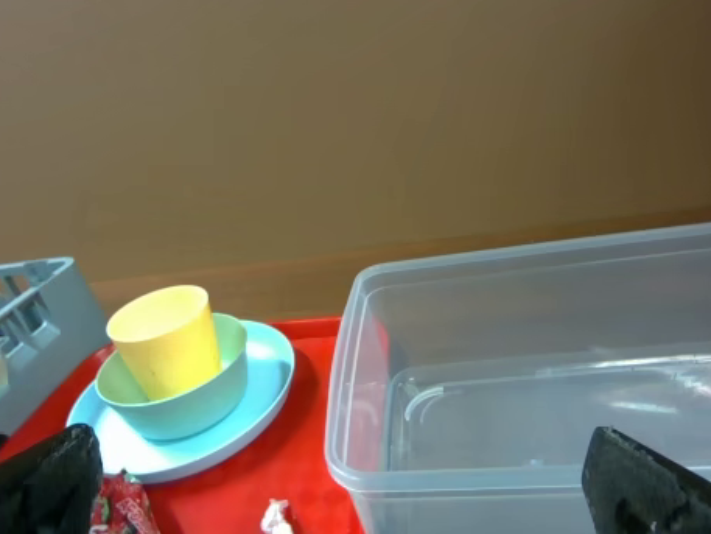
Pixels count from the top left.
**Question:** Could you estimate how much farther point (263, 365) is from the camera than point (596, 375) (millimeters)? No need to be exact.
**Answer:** Roughly 68 millimetres.

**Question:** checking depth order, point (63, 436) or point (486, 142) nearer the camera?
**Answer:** Pretty sure it's point (63, 436).

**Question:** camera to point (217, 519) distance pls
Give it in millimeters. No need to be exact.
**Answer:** The camera is 305 millimetres from point (217, 519).

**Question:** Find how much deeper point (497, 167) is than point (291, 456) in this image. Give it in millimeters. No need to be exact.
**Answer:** Point (497, 167) sits 235 millimetres further back.

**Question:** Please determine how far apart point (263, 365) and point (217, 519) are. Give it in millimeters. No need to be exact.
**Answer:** ~137 millimetres

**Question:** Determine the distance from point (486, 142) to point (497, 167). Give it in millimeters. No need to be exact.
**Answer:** Roughly 32 millimetres.

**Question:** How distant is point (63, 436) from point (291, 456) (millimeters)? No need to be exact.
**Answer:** I get 276 millimetres.

